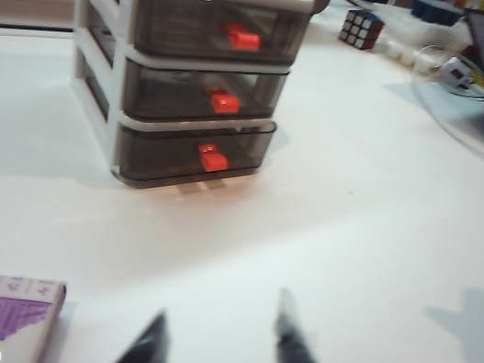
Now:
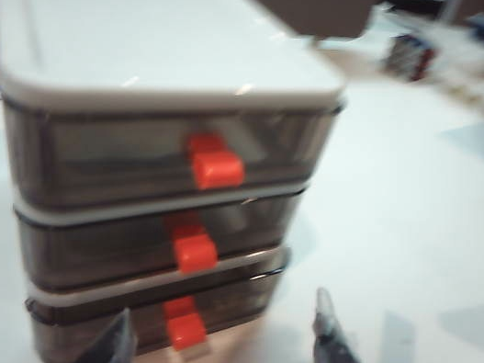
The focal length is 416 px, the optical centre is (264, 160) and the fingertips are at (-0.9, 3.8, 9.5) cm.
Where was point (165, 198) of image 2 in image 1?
[210, 61]
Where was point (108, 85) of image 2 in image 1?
out of view
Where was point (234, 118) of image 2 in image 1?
[251, 13]
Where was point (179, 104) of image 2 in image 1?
out of view
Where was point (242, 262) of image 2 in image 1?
[248, 124]
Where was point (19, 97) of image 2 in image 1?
out of view
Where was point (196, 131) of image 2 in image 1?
[229, 19]
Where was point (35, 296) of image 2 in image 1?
[125, 123]
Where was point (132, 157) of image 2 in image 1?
[195, 28]
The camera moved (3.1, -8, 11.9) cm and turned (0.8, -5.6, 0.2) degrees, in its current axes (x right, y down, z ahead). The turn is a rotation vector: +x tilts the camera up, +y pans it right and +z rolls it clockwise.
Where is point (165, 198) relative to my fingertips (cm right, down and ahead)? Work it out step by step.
Same point in image 1: (210, 61)
Lens distortion: small
Without the rotation = (210, 61) rotated by (-0.8, 5.6, -0.2) degrees = (251, 68)
Disparity in y = 68 - 198 = -130 px
Pixels from centre = 68 - 160 = -92 px
Depth = (focal length * move down - pixels from centre * move ahead) / disparity = (416 * (-8) - (-92) * 11.9) / (-130) = (-3328 - (-1094.8)) / (-130) = -2233.2 / (-130) = 17.2 cm
Right of the camera = (x - centre x) * depth / focal length = (165 - 264) * 17.2 / 416 = -4.1 cm
Down from the camera = (y - centre y) * depth / focal length = (198 - 160) * 17.2 / 416 = 1.6 cm
From the fingertips = (right, down, depth) - fingertips = (-4.1, 1.6, 17.2) - (-0.9, 3.8, 9.5) = (-3.2, -2.2, 7.7) cm
Between the fingers? no
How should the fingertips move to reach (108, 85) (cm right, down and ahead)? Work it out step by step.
Same point in image 1: out of view, so can't triangulate
Estimated depth ≈ 13.3 cm
Right of the camera = (x - centre x) * depth / focal length = (108 - 264) * 13.3 / 416 = -5.0 cm
Down from the camera = (y - centre y) * depth / focal length = (85 - 160) * 13.3 / 416 = -2.4 cm
From the fingertips = (right, down, depth) - fingertips = (-5.0, -2.4, 13.3) - (-0.9, 3.8, 9.5) = (-4.1, -6.2, 3.8) cm
Between the fingers? no
